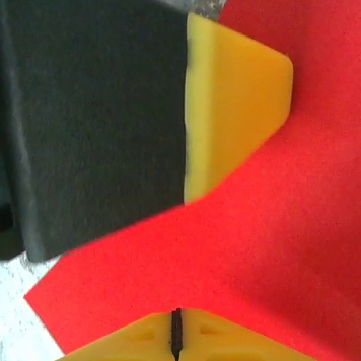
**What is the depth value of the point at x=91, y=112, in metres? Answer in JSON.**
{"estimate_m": 0.069}

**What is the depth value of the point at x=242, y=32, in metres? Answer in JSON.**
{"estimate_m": 0.108}

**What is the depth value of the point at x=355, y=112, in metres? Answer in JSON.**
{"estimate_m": 0.091}

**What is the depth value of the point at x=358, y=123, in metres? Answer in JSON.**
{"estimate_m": 0.091}

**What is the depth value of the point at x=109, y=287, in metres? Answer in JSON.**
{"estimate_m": 0.153}

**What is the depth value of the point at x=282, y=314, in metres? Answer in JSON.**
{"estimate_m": 0.107}

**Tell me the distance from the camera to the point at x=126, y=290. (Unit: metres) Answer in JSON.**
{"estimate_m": 0.147}

